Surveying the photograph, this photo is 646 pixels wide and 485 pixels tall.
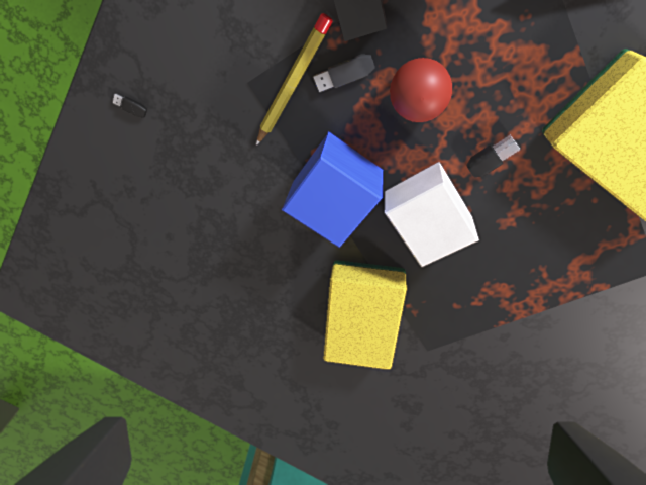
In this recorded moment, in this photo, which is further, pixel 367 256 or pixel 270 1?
pixel 367 256

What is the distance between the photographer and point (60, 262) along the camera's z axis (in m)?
0.489

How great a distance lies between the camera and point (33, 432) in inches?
91.12

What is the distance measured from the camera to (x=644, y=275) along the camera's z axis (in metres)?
0.416

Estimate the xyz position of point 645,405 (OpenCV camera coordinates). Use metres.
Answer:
(0.332, 0.168, 0.496)

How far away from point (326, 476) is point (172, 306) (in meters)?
0.313

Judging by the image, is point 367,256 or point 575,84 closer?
point 575,84

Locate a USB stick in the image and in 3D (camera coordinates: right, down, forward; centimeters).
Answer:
(345,72), at (1.6, -12.3, 34.9)

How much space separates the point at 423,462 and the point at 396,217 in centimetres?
36.7

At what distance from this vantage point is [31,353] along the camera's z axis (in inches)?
79.01

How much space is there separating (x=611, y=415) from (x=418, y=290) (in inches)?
10.30

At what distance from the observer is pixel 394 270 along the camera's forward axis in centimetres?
43.7

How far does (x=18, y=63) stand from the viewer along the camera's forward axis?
135.5cm

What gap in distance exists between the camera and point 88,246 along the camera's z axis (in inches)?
18.63

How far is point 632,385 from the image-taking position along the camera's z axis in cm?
48.4

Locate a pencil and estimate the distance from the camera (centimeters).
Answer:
[295,75], 35.4 centimeters

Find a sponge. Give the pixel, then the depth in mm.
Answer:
[609,129], 324 mm

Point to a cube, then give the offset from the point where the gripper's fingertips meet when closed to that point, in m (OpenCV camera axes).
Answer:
(334,190), offset (0.006, -0.076, 0.257)

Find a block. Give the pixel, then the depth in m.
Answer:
(360,17), 0.310 m

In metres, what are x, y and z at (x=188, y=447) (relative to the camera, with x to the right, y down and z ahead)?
(-0.622, 0.943, 2.225)

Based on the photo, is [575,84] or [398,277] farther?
[398,277]

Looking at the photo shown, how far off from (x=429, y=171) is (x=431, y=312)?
151 mm

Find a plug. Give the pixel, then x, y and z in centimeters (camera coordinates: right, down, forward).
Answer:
(492, 157), at (12.7, -6.4, 36.2)
